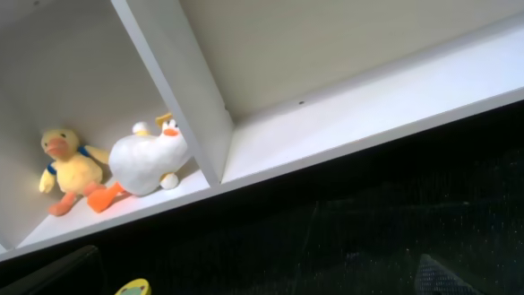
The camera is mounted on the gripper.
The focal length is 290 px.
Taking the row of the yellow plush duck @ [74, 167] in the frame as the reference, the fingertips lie below it.
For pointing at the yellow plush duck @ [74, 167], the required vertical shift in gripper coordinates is down.
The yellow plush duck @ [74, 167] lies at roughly 44.5 cm from the camera.
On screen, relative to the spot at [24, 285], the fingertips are higher.
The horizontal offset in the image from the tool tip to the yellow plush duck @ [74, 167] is 26.3 cm to the left.
